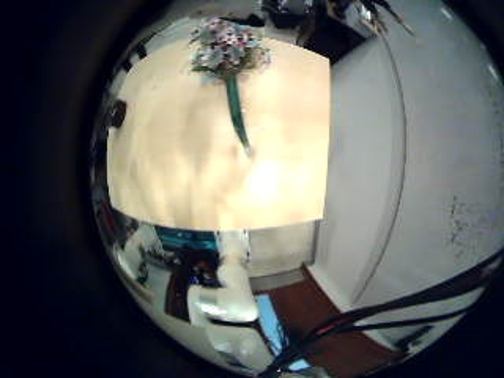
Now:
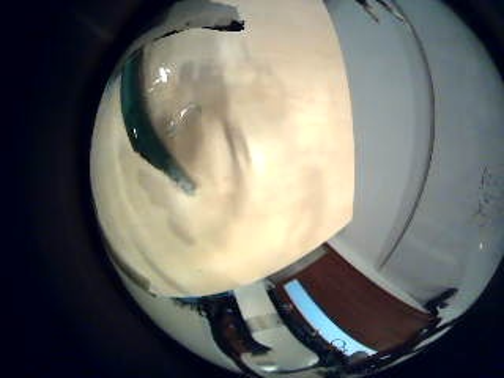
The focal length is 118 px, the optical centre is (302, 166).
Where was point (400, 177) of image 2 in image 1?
[377, 209]
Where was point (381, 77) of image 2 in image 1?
[371, 131]
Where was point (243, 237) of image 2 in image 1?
[258, 186]
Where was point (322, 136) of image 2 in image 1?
[307, 155]
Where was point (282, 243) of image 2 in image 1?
[274, 202]
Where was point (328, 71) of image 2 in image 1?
[318, 127]
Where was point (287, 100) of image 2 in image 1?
[296, 136]
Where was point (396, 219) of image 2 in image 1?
[371, 250]
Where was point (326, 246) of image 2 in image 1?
[305, 270]
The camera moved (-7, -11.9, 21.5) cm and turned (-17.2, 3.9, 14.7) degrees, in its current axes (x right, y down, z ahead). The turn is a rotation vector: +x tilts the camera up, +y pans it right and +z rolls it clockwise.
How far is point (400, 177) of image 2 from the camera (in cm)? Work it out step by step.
In image 1: (377, 209)
Lens distortion: too large to triangulate
Depth by eye ≈ 54.5 cm
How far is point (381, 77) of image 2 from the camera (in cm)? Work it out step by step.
In image 1: (371, 131)
Lens distortion: too large to triangulate
Depth by eye ≈ 42.8 cm
